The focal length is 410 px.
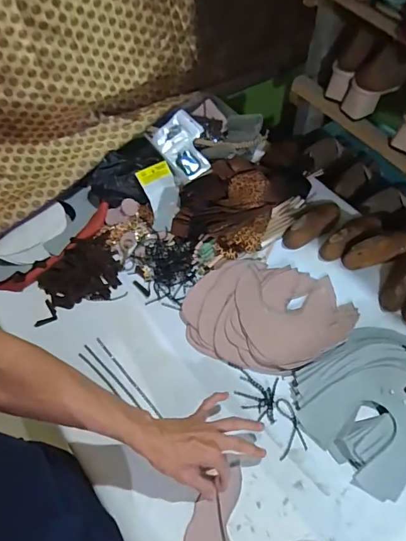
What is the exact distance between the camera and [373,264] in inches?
30.41

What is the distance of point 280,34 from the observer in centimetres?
101.0

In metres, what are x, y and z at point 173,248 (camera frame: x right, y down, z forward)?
(-0.061, -0.043, 0.781)

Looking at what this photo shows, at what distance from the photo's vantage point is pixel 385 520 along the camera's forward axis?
1.875 ft

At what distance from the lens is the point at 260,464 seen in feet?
1.995

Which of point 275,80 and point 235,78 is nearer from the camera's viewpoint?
point 235,78

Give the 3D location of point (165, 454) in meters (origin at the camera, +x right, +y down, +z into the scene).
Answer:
(-0.049, 0.232, 0.510)

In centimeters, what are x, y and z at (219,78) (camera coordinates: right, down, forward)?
(3.8, -48.5, 103.4)

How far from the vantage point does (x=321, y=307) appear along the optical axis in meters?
0.726

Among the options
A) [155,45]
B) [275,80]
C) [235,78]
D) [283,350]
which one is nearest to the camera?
[283,350]

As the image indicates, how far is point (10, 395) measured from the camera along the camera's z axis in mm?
378

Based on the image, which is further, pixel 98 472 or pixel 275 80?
pixel 275 80

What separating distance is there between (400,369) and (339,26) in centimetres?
66.1

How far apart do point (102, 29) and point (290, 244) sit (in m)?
0.531

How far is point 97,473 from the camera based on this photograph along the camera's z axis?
589 mm

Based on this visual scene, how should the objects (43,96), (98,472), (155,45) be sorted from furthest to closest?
(155,45), (43,96), (98,472)

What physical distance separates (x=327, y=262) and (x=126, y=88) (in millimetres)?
542

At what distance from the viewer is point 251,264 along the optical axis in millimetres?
772

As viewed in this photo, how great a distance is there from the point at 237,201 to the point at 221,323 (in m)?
0.232

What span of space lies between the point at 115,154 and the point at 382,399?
0.654m

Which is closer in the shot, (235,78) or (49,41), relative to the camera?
(49,41)

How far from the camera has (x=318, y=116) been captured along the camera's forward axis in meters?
1.066

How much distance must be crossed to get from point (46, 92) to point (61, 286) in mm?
365
